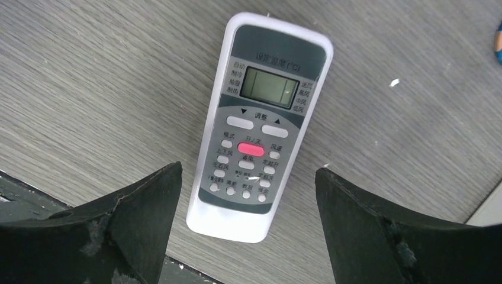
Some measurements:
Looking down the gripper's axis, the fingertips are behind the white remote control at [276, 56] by 0.028 metres.
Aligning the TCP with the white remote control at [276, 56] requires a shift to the right.
